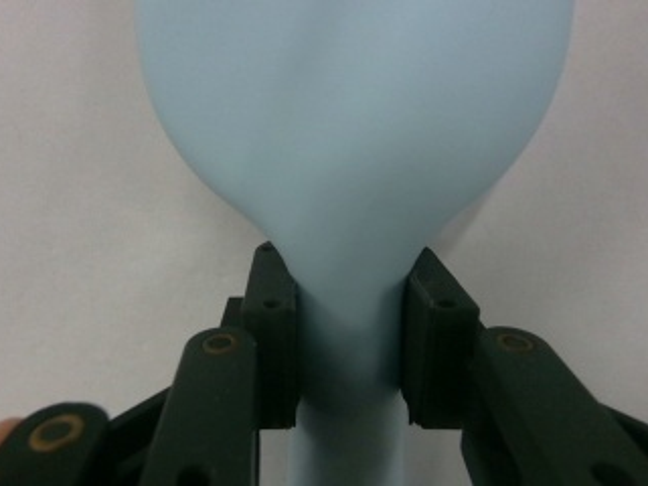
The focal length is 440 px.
Pixel column 517, row 270 nearer to the lens than pixel column 246, row 203? Reply YES or NO.

NO

Guess how far pixel column 418, row 106 is from the lens.

I'd estimate 6.3 centimetres.

how far is it pixel column 223, row 110 to pixel column 418, row 106

About 2.9 centimetres.

How far does pixel column 132, row 244 lie from the point of view of this shot?

I'd estimate 11.7 centimetres.

